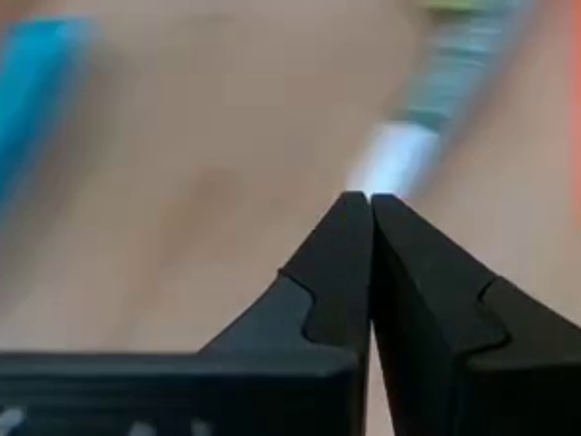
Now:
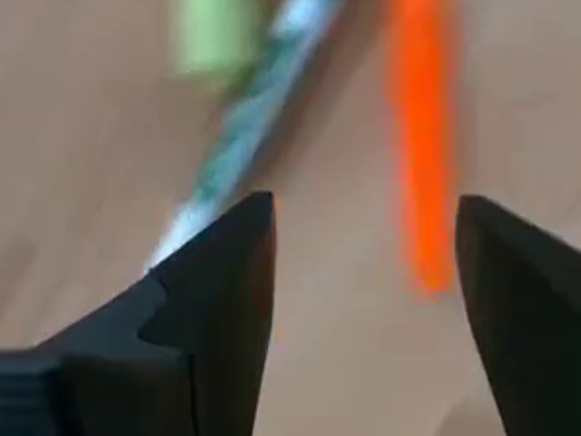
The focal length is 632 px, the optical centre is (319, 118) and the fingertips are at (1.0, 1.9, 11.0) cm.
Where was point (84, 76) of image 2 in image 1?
out of view
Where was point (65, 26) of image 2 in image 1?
out of view
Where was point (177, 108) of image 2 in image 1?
[390, 24]
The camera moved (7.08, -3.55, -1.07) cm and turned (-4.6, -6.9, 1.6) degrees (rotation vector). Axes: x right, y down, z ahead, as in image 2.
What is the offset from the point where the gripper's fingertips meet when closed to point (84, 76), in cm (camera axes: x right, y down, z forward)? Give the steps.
Same point in image 1: out of view, so can't triangulate
Depth by eye ≈ 16.2 cm
Right of the camera = (x − centre x) × depth ÷ focal length = (84 − 319) × 16.2 ÷ 632 = -6.0 cm
Down from the camera = (y − centre y) × depth ÷ focal length = (76 − 118) × 16.2 ÷ 632 = -1.1 cm
Offset = (right, down, depth) − fingertips = (-6.0, -1.1, 16.2) − (1.0, 1.9, 11.0) = (-7.0, -3.0, 5.2) cm
Would closing now pinch that exact spot? no
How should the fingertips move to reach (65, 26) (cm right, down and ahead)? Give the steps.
Same point in image 1: out of view, so can't triangulate
Depth by eye ≈ 15.9 cm
Right of the camera = (x − centre x) × depth ÷ focal length = (65 − 319) × 15.9 ÷ 632 = -6.4 cm
Down from the camera = (y − centre y) × depth ÷ focal length = (26 − 118) × 15.9 ÷ 632 = -2.3 cm
Offset = (right, down, depth) − fingertips = (-6.4, -2.3, 15.9) − (1.0, 1.9, 11.0) = (-7.4, -4.2, 4.9) cm
Would closing now pinch that exact spot? no
